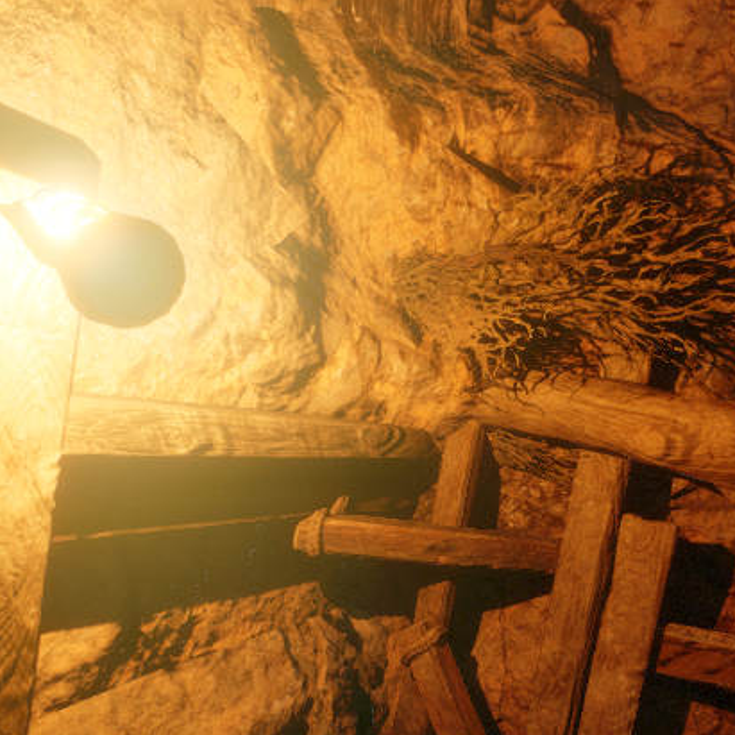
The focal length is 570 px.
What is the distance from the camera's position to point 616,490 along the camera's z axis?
8.50 feet

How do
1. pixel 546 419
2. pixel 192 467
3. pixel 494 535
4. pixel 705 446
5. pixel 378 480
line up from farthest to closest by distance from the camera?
1. pixel 378 480
2. pixel 494 535
3. pixel 546 419
4. pixel 192 467
5. pixel 705 446

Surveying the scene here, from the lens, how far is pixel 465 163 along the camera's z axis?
112 inches

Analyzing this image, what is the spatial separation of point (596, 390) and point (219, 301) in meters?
1.67

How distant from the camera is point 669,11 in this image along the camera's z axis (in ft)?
9.53

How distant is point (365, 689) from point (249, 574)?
1044mm

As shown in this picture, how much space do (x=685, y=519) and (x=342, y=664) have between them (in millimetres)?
2043

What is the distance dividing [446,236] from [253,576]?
76.4 inches

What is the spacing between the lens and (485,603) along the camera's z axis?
329 centimetres

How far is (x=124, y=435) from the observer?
186cm

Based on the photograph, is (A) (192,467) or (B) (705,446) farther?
(A) (192,467)

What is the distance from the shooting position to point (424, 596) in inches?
119

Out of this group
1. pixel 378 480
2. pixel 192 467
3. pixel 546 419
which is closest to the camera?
pixel 192 467

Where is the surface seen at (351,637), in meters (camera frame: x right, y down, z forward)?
(-0.09, 1.57, 3.18)

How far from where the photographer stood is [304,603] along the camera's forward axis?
10.1 ft

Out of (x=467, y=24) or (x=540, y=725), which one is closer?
(x=540, y=725)

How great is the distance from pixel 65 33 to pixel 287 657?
2.70m

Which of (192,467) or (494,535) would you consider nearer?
(192,467)

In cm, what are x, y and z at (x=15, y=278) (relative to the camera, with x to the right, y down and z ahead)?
(-85, -20, 157)

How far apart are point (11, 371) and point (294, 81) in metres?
1.70

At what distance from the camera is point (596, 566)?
259 centimetres

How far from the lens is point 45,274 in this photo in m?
1.62

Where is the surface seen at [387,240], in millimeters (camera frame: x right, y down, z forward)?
(120, -623, 3018)
